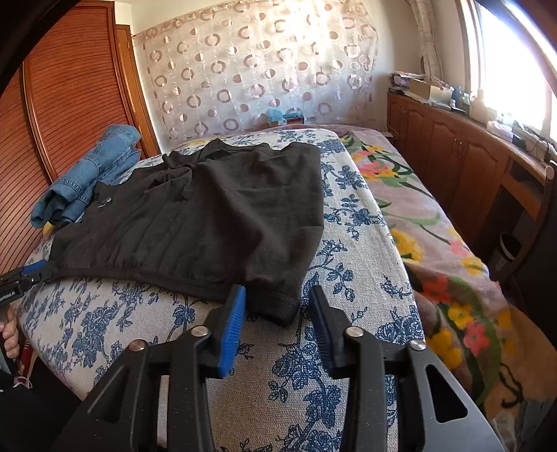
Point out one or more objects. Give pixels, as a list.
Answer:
- wooden wardrobe (70, 87)
- flowered blanket (435, 226)

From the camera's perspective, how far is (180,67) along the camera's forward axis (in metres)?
1.522

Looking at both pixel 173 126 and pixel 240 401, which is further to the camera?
pixel 173 126

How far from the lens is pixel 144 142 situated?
1.194 meters

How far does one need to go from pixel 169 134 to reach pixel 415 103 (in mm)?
2498

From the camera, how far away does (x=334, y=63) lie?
1491mm

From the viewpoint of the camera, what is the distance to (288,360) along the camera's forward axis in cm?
16.2

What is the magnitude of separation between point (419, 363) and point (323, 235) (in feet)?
0.701

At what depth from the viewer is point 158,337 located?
0.594 ft

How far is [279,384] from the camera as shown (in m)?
0.148

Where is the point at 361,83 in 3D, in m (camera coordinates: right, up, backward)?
(0.820, 1.496, -1.595)

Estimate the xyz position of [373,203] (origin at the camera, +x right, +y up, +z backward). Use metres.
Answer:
(0.141, 0.049, -0.293)

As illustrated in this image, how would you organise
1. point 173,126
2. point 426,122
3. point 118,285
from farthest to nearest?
1. point 173,126
2. point 426,122
3. point 118,285

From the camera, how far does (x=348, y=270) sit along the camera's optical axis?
22.4cm

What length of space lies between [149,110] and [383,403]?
9.065ft

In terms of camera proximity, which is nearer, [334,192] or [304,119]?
[334,192]

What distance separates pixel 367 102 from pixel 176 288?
2307mm

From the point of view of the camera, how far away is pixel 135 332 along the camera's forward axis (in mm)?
184
